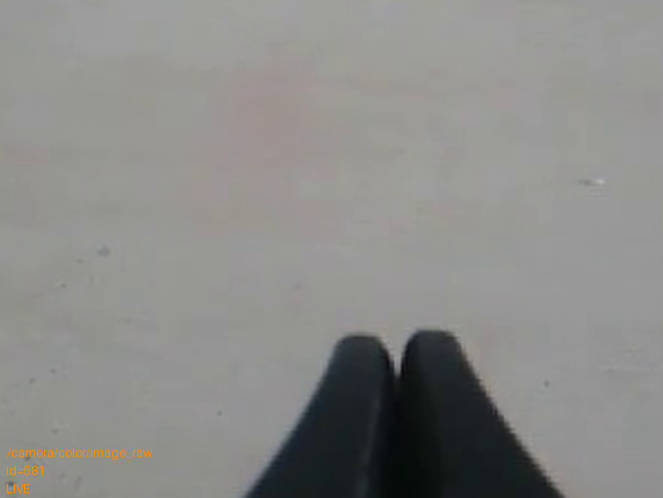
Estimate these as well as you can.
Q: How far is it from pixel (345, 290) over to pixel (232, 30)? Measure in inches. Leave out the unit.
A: 7.0
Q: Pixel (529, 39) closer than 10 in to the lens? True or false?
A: false
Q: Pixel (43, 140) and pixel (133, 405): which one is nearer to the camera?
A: pixel (133, 405)
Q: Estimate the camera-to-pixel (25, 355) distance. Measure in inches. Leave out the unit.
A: 14.0
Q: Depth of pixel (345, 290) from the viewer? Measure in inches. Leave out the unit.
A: 14.6
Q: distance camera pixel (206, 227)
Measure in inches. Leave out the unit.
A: 15.6
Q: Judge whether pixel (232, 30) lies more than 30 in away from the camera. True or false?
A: false
